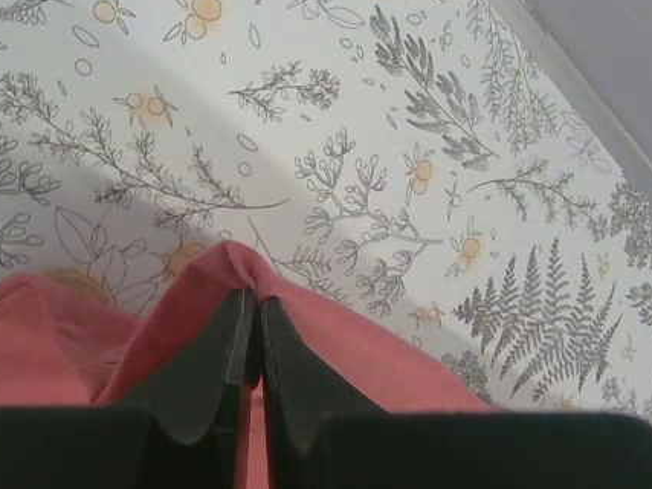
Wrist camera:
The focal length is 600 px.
Q: Give me the depth of the spot at (72, 240). Report lengths in mm. Number only.
A: 227
Q: distance camera the spot at (295, 202)
Report lengths in mm. Number only.
A: 278
Q: Guess how far the spot at (46, 382) is from the lens. Report lengths in mm. Number only.
A: 227
